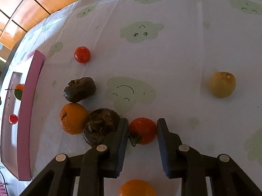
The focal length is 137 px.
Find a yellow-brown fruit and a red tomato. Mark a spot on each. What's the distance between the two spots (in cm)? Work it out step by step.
Yellow-brown fruit: at (223, 84), depth: about 11.0 cm
Red tomato: at (143, 130), depth: about 12.0 cm
Gap in the image plane: about 8.4 cm
Depth gap = 12.0 - 11.0 = 1.0 cm
Straight-line distance = sqrt(gap in the image plane^2 + depth gap^2) = sqrt(8.4^2 + 1.0^2) = 8.5 cm
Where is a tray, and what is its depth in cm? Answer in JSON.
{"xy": [26, 108], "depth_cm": 19.9}
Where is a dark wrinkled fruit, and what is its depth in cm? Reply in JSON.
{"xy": [101, 125], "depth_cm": 12.7}
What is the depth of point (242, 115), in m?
0.108
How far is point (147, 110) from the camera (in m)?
0.144
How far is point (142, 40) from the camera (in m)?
0.182
